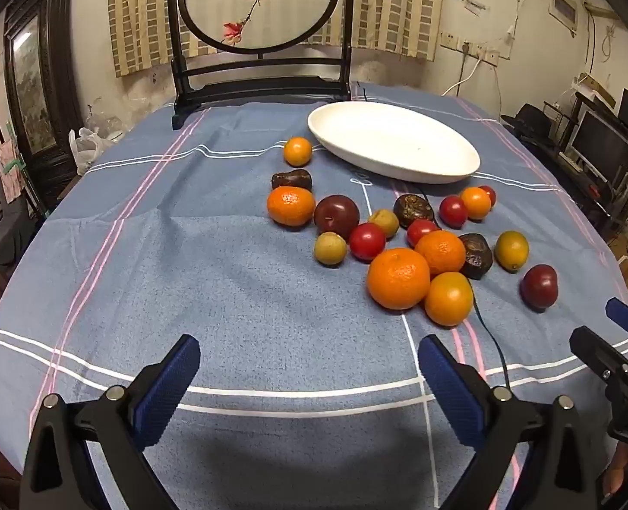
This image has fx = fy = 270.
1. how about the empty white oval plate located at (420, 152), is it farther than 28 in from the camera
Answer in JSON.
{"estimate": false}
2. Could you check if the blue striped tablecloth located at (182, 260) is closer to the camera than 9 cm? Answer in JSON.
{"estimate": false}
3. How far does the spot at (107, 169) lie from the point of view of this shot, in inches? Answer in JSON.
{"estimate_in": 12.5}
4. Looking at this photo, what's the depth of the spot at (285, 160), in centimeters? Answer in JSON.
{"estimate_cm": 32.0}
